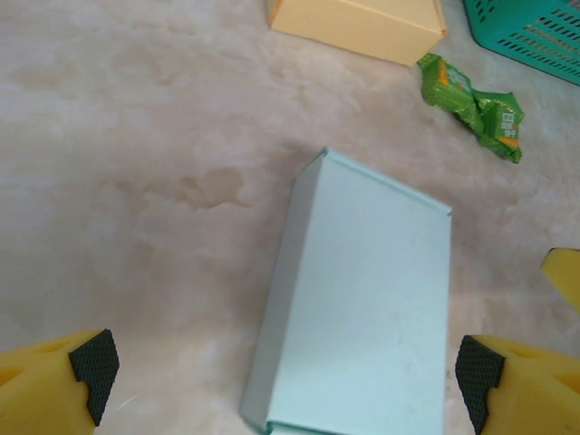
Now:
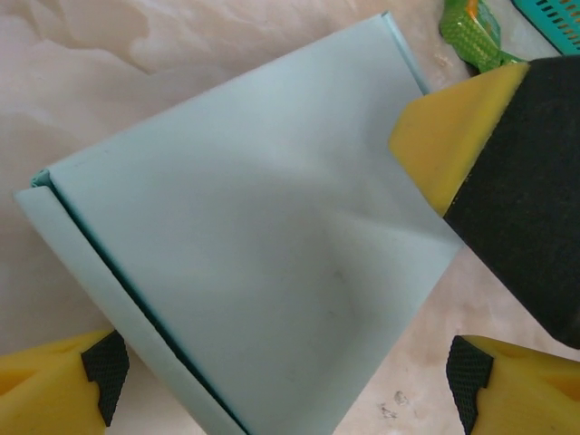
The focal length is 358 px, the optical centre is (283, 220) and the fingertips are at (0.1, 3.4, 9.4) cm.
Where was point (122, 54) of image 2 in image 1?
[235, 200]
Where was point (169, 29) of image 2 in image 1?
[254, 175]
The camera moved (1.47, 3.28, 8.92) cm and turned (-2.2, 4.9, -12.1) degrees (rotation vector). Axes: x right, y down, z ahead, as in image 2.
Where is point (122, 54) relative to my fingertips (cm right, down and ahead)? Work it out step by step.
Match in image 1: (235, 200)
Lens distortion: small
Corrected for the turn = (235, 200) rotated by (2.2, -4.9, 12.1) degrees = (210, 173)
Shift in y = 173 - 54 = 119 px
Pixels from centre = 173 - 220 = -47 px
Depth = (focal length * move down - pixels from centre * move ahead) / shift = (358 * 3.28 - (-47) * 8.92) / 119 = (1174.24 - (-419.24)) / 119 = 1593.48 / 119 = 13.4 cm
Right of the camera = (x - centre x) * depth / focal length = (122 - 283) * 13.4 / 358 = -6.0 cm
Down from the camera = (y - centre y) * depth / focal length = (54 - 220) * 13.4 / 358 = -6.2 cm
From the fingertips = (right, down, depth) - fingertips = (-6.0, -6.2, 13.4) - (0.1, 3.4, 9.4) = (-6.1, -9.6, 4.0) cm
Between the fingers? no
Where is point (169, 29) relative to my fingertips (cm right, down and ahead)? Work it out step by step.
Match in image 1: (254, 175)
Lens distortion: small
Corrected for the turn = (254, 175) rotated by (2.2, -4.9, 12.1) degrees = (235, 152)
Shift in y = 152 - 29 = 123 px
Pixels from centre = 152 - 220 = -68 px
Depth = (focal length * move down - pixels from centre * move ahead) / shift = (358 * 3.28 - (-68) * 8.92) / 123 = (1174.24 - (-606.56)) / 123 = 1780.8 / 123 = 14.5 cm
Right of the camera = (x - centre x) * depth / focal length = (169 - 283) * 14.5 / 358 = -4.6 cm
Down from the camera = (y - centre y) * depth / focal length = (29 - 220) * 14.5 / 358 = -7.7 cm
From the fingertips = (right, down, depth) - fingertips = (-4.6, -7.7, 14.5) - (0.1, 3.4, 9.4) = (-4.7, -11.1, 5.1) cm
Between the fingers? no
